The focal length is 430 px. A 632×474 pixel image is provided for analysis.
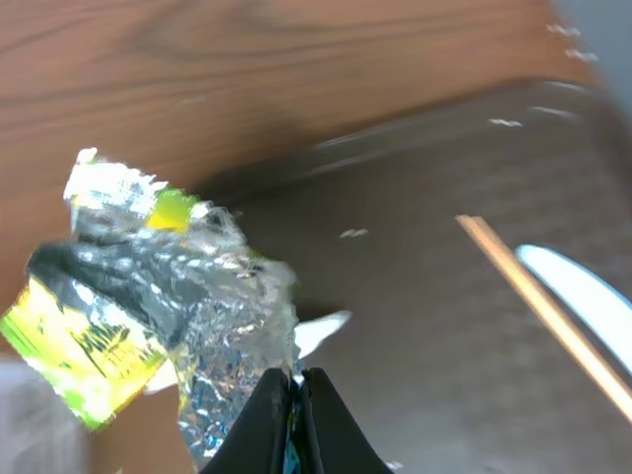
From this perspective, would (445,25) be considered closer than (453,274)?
No

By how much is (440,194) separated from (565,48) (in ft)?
0.458

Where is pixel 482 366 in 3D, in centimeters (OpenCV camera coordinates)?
(9.5, 7.4, 24.9)

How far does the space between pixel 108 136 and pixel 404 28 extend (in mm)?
230

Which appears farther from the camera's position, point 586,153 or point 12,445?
point 586,153

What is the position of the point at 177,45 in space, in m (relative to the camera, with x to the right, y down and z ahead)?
(-0.107, -0.147, 0.322)

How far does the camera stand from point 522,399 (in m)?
0.244

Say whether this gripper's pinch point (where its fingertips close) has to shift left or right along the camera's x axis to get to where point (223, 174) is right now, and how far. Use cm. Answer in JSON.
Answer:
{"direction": "left", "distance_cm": 5.8}

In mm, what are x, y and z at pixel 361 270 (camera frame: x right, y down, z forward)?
(28, 21, 266)

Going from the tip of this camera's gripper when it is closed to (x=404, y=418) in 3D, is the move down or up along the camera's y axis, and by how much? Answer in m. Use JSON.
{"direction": "down", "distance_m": 0.069}

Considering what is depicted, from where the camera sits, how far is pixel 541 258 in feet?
0.853

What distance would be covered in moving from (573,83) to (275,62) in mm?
198

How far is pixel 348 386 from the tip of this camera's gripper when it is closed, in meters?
0.166

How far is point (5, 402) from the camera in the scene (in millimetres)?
236

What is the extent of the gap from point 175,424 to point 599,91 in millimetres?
335

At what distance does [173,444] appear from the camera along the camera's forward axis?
25.1 cm

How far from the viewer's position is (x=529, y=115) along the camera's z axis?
28.5 centimetres

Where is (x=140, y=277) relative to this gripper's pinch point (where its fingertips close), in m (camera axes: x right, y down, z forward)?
(-0.038, -0.024, 0.009)

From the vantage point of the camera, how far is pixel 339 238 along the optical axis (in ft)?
0.893

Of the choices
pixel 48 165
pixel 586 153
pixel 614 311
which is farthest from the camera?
pixel 48 165

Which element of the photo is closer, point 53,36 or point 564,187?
point 564,187

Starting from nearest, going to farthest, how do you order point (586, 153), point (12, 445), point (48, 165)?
1. point (12, 445)
2. point (586, 153)
3. point (48, 165)

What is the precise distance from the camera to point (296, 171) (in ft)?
0.937

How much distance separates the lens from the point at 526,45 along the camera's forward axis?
30.1cm

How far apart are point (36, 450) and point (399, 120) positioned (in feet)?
0.965

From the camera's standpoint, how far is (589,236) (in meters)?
0.263

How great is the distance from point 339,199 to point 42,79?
254 mm
